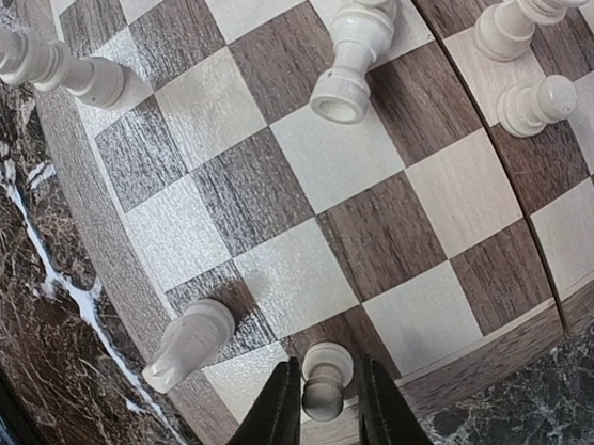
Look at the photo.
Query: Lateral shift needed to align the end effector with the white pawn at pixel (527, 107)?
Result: I need to move sideways to line up with the white pawn at pixel (527, 107), and the move is 2.1 inches right.
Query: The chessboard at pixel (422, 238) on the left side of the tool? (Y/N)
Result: N
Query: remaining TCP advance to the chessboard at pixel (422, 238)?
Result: In the pointing direction, the distance still to close between the jaws and the chessboard at pixel (422, 238) is 1.1 inches.
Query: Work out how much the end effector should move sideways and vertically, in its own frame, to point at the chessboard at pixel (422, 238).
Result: In the tool frame, pointing the fingers straight at the chessboard at pixel (422, 238) calls for a shift of 1.1 inches right and 1.1 inches up.
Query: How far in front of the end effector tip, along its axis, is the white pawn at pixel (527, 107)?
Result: The remaining forward travel before the fingers are even with the white pawn at pixel (527, 107) is 1.1 inches.
